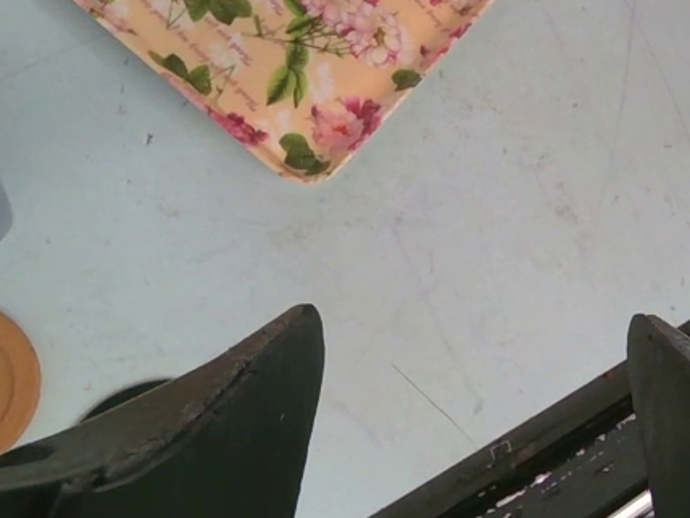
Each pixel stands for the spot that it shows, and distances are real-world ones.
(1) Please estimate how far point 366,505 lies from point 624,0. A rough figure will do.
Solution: 37 centimeters
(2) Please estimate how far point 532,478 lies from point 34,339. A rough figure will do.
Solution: 29 centimeters
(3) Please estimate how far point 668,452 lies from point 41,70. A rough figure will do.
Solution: 39 centimeters
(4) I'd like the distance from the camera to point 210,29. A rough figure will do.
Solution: 41 centimeters
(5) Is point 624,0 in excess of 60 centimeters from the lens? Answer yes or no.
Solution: No
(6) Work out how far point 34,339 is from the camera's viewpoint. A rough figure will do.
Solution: 39 centimeters
